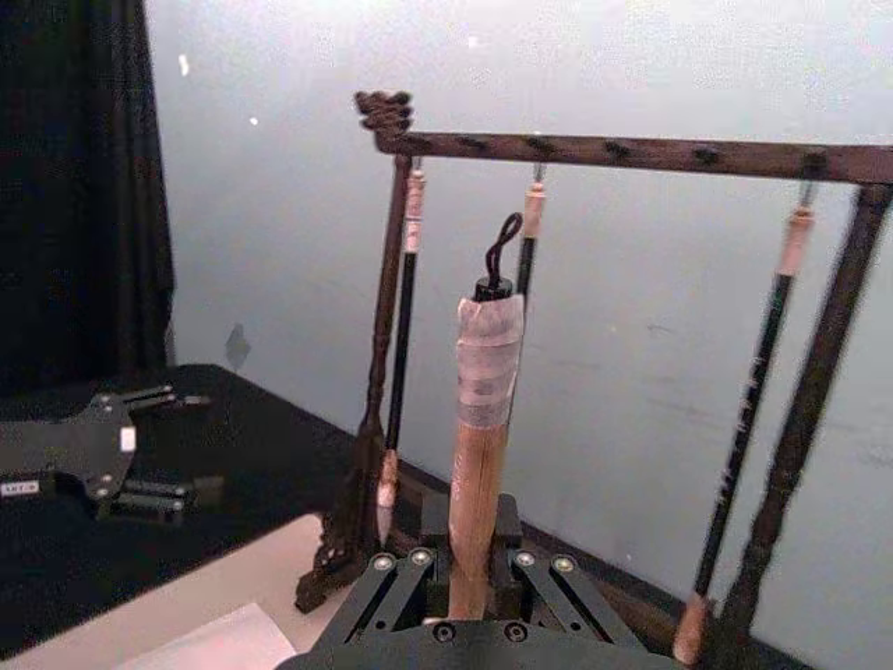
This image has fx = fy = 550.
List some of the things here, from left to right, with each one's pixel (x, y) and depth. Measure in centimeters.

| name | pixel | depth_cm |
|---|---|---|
| black curtain | [87, 270] | 87.7 |
| dark wooden brush rack | [349, 540] | 42.2 |

